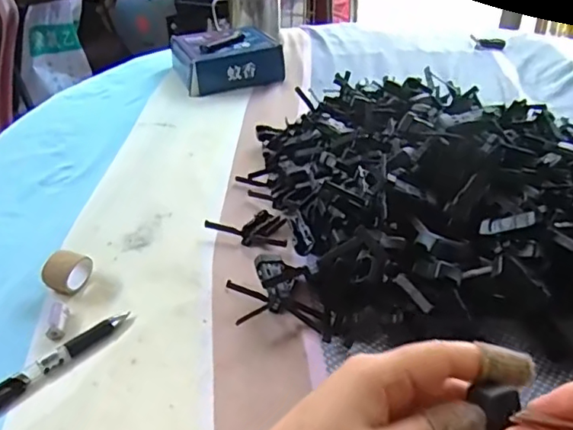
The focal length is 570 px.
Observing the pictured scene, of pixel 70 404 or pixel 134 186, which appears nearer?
pixel 70 404

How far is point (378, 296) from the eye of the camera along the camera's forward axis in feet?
1.366

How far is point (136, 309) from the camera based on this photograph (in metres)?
0.458

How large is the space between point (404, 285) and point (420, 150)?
13.5cm

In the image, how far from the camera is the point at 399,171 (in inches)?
18.69

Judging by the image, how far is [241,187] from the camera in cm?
61.7

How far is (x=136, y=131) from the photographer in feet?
2.402

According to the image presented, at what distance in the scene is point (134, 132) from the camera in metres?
0.730

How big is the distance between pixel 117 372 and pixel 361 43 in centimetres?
78.1

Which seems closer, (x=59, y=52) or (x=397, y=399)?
(x=397, y=399)

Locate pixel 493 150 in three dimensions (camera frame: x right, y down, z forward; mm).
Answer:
(170, -53, 476)

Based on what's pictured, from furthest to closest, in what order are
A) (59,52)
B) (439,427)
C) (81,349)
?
(59,52)
(81,349)
(439,427)

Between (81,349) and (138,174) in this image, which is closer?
(81,349)

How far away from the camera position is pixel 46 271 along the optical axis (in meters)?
0.467

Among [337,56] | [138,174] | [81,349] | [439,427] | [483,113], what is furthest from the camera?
[337,56]

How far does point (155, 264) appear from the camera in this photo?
0.508m

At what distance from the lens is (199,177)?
0.633m

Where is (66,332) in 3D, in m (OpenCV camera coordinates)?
(-0.174, 0.093, 0.440)

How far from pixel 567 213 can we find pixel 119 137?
0.522m

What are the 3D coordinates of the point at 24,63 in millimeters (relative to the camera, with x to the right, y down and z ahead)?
(-1157, -669, 2446)

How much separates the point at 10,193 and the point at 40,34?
2.082 metres

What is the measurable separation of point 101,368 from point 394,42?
80.9cm

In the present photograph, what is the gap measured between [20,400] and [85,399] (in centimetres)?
4.7
